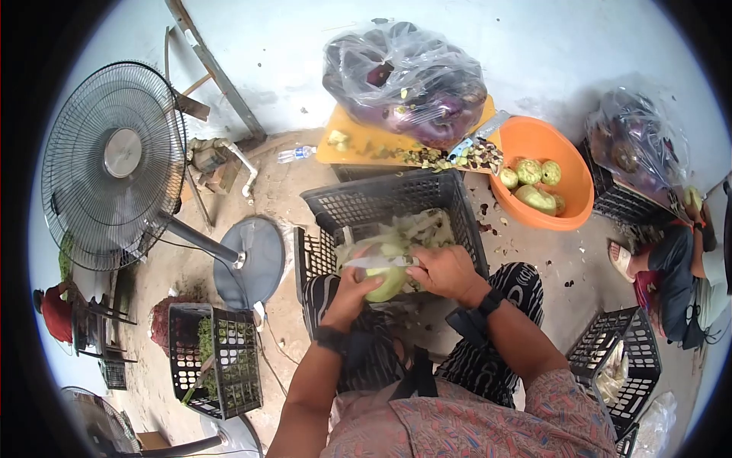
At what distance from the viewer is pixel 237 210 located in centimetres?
103.2

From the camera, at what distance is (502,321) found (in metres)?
0.308

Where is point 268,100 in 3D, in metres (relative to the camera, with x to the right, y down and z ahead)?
(-0.615, -0.739, 0.941)

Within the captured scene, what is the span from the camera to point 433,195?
2.530 ft

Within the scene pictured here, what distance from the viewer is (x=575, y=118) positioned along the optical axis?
0.707 meters

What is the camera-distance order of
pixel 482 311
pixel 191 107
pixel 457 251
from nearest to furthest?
pixel 482 311 → pixel 457 251 → pixel 191 107

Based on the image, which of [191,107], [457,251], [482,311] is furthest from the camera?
[191,107]

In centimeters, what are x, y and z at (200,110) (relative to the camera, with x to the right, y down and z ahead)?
(-93.4, -66.0, 74.8)

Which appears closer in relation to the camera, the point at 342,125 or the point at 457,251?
the point at 457,251

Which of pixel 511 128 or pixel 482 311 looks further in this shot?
pixel 511 128

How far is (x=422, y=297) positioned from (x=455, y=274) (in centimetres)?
43.9

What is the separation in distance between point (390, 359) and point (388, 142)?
591 millimetres

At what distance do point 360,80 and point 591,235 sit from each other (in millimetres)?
1106

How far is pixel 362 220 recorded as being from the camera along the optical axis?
87.7 cm

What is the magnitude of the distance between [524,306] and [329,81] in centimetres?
69.0

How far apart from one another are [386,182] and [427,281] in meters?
0.381

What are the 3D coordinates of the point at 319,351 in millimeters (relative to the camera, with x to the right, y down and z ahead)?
(-112, 180, 347)

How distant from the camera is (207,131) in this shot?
110.7cm

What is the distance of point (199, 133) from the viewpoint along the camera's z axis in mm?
1119

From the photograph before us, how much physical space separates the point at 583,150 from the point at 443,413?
1.279 metres

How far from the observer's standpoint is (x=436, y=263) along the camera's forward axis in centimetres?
36.5

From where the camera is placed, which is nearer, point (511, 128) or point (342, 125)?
point (342, 125)

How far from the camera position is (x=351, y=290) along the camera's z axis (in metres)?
0.375
